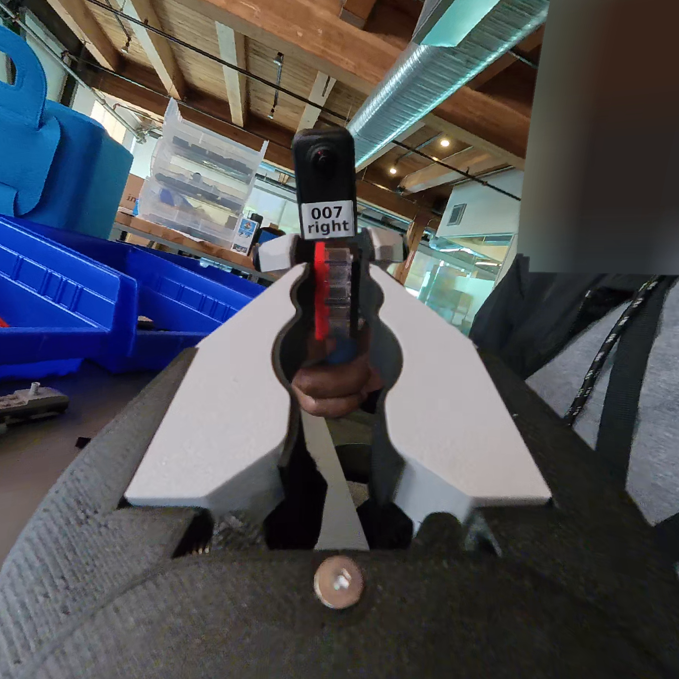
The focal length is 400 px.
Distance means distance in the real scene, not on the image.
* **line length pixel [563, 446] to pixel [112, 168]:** 80.4 centimeters
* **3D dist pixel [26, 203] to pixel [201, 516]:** 66.4 centimeters
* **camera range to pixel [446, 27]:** 200.2 centimeters
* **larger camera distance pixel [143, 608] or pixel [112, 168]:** pixel [112, 168]
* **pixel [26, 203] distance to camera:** 53.6 centimeters
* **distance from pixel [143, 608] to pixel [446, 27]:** 265.2 centimeters
